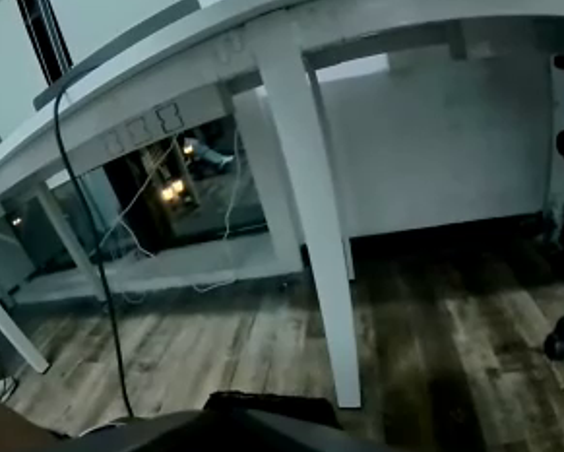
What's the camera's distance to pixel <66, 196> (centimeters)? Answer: It's about 178.4 cm away.
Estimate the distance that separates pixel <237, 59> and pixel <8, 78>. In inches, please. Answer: My estimate is 64.4 in.
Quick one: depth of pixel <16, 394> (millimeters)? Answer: Its depth is about 772 mm.
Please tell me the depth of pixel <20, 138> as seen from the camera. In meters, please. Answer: The depth is 0.371 m.
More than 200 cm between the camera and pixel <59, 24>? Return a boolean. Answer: False
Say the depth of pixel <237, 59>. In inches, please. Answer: Depth: 12.9 in.
